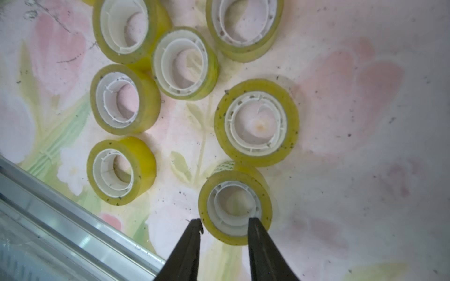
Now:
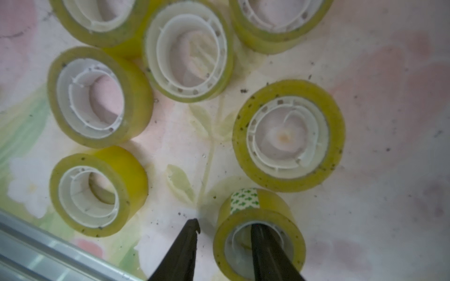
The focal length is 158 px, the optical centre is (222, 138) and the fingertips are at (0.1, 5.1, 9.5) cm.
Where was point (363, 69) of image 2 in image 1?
[320, 69]
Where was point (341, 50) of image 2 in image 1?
[300, 56]
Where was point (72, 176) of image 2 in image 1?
[102, 158]
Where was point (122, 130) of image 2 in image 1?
[137, 121]
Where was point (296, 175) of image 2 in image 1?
[265, 153]
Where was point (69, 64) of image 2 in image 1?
[104, 76]
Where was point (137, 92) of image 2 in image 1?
[148, 94]
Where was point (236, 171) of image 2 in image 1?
[223, 155]
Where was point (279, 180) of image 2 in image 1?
[251, 157]
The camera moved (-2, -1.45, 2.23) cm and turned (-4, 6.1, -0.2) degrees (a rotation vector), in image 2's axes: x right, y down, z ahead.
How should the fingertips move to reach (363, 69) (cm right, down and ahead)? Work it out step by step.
Match in image 1: (320, 69)
Lens distortion: small
With the camera's turn undone = (320, 69) rotated by (4, -6.1, 0.2) degrees = (301, 60)
Disparity in x = 301 − 363 = -62 px
Pixels from centre = 301 − 222 = 79 px
Depth = (focal length × move right − pixels from centre × move ahead) ÷ disparity = (158 × (-2) − 79 × 2.23) ÷ (-62) = (-316 − 176.17) ÷ (-62) = -492.17 ÷ (-62) = 7.9 cm
Right of the camera ≈ 7.1 cm
Down from the camera ≈ -3.2 cm
Offset = (right, down, depth) − fingertips = (7.1, -3.2, 7.9) − (0.1, 5.1, 9.5) = (7.0, -8.3, -1.6) cm
Between the fingers? no
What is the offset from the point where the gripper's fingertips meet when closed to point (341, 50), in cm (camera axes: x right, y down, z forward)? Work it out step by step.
Match in image 1: (300, 56)
Lens distortion: small
With the camera's turn undone = (300, 56) rotated by (4, -6.1, 0.2) degrees = (283, 46)
Disparity in x = 283 − 341 = -58 px
Pixels from centre = 283 − 222 = 61 px
Depth = (focal length × move right − pixels from centre × move ahead) ÷ disparity = (158 × (-2) − 61 × 2.23) ÷ (-58) = (-316 − 136.03) ÷ (-58) = -452.03 ÷ (-58) = 7.8 cm
Right of the camera ≈ 5.9 cm
Down from the camera ≈ -4.1 cm
Offset = (right, down, depth) − fingertips = (5.9, -4.1, 7.8) − (0.1, 5.1, 9.5) = (5.8, -9.2, -1.7) cm
Between the fingers? no
